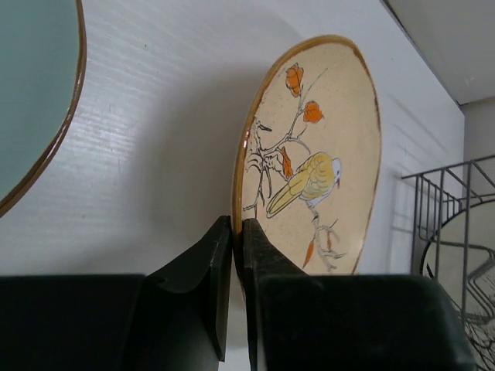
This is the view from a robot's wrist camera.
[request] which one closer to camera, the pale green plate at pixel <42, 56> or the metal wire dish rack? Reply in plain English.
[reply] The closer one is the pale green plate.
